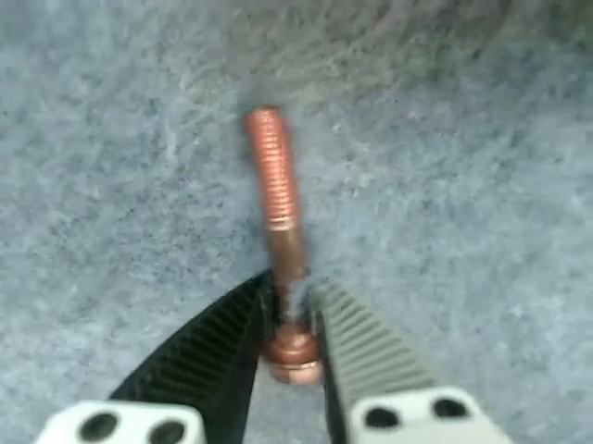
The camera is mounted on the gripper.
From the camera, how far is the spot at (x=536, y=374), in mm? 131 millimetres
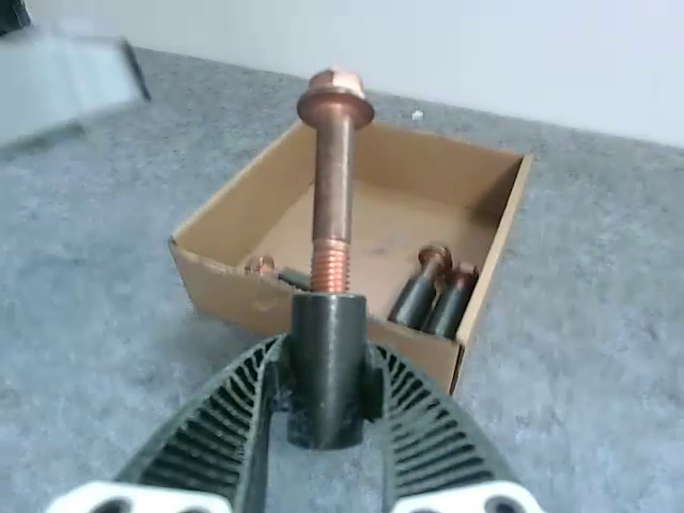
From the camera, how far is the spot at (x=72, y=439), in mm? 221 millimetres
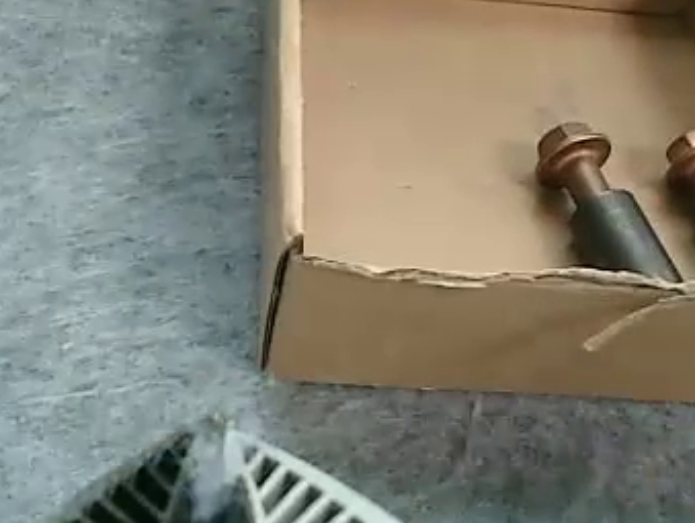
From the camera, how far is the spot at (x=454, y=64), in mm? 296 millimetres
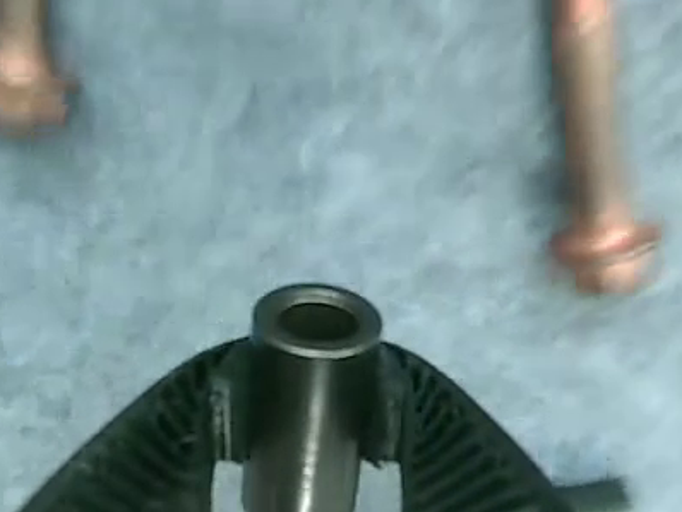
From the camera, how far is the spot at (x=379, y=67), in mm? 137 millimetres
